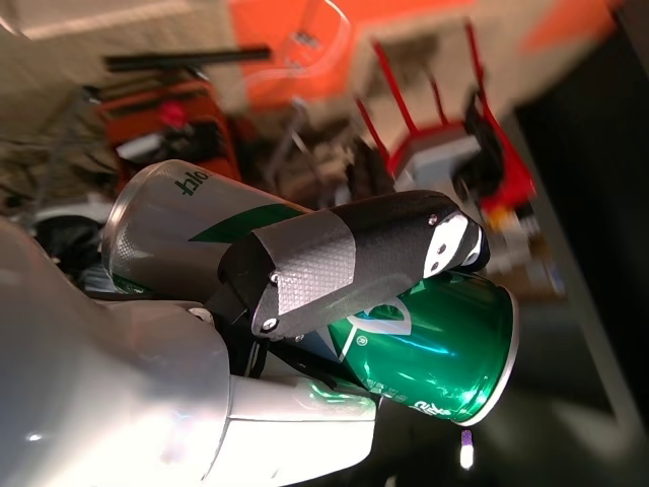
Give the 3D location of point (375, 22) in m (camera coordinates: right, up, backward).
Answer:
(0.213, 0.990, -1.758)

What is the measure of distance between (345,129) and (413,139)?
800 mm

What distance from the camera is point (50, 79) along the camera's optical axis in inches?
58.44

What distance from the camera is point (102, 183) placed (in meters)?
2.06

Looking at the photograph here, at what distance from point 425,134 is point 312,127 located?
83.5cm

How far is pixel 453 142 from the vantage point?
5.627 feet

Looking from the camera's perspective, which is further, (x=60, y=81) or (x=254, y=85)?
(x=254, y=85)

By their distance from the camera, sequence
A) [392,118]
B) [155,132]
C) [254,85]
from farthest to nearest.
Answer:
[392,118], [254,85], [155,132]

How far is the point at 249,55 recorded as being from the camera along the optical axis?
1722mm

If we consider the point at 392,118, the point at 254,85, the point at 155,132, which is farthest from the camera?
the point at 392,118

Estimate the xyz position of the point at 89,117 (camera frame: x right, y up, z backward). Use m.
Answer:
(-0.990, 0.537, -1.647)

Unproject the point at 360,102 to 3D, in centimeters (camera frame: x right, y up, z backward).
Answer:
(18.7, 81.7, -227.7)

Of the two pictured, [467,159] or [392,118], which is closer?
[467,159]

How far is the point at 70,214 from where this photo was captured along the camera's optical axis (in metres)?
1.56

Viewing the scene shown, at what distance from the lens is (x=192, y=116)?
1552 mm

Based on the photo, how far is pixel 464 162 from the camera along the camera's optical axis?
184.8cm

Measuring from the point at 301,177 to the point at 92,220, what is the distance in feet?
3.88

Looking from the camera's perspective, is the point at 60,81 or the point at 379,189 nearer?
the point at 60,81

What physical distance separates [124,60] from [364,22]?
1.00m

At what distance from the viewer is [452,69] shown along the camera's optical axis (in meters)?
2.24

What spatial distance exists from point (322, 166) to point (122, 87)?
3.896ft

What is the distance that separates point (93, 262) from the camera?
5.847ft

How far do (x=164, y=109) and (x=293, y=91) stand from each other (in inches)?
29.12
